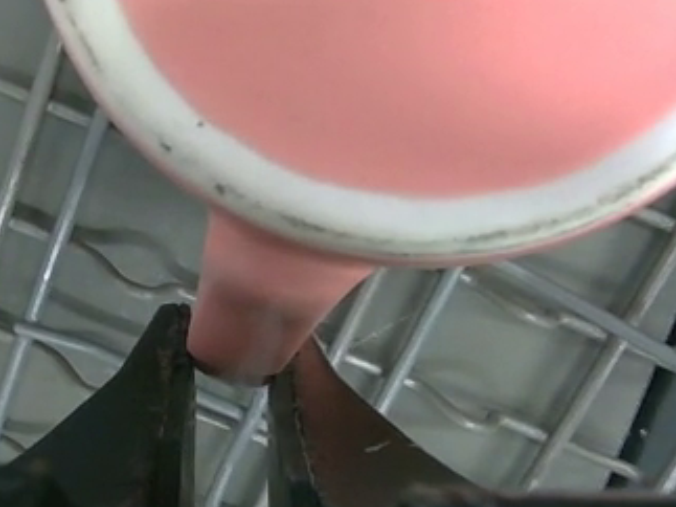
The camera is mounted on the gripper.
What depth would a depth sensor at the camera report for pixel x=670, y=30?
2.8 inches
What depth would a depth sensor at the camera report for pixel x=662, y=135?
2.8 inches
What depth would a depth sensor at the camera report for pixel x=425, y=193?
2.8 inches
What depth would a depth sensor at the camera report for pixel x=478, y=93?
2.8 inches
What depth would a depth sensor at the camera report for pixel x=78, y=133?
6.9 inches
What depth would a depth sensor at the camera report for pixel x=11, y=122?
6.8 inches
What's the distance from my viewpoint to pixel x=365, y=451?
3.3 inches
